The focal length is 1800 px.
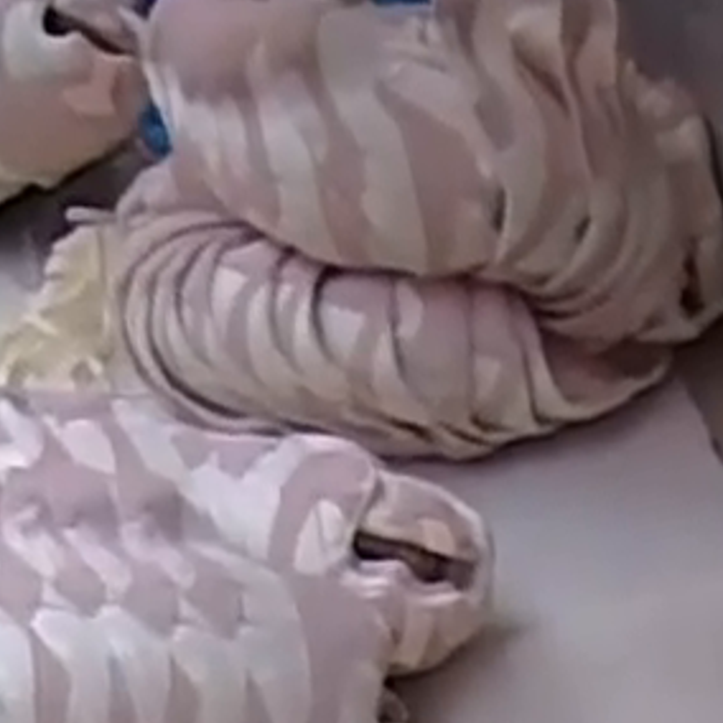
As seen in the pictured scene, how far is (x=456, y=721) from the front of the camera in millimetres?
1014

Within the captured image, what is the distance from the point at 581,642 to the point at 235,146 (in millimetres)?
435

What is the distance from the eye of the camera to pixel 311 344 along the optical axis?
124.6 cm

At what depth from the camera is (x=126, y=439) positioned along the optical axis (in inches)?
42.54

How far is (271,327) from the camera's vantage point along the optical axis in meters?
1.254

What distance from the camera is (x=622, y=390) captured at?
1332 mm

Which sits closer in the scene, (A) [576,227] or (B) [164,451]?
(B) [164,451]

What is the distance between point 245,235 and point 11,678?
48.9cm

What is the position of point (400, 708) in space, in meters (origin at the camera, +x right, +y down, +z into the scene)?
(0.021, 0.190, 0.975)

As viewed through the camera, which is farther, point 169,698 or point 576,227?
point 576,227

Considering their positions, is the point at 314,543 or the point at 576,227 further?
the point at 576,227

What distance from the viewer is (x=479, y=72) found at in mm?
1175

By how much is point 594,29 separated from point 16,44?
503mm

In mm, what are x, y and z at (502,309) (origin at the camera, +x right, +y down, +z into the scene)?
(98, -36, 1249)

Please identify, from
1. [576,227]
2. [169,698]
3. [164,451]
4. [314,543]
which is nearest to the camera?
[169,698]

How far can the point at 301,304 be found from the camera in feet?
4.097

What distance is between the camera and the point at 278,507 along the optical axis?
39.94 inches

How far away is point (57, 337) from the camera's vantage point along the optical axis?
1.484 meters

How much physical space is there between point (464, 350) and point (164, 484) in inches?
11.82

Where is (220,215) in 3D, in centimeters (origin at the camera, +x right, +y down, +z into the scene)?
(-10.4, -10.8, 135.5)

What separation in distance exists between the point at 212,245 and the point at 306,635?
0.482 metres

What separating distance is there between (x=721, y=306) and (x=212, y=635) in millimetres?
615

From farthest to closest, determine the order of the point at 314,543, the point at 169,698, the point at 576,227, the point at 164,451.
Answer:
1. the point at 576,227
2. the point at 164,451
3. the point at 314,543
4. the point at 169,698
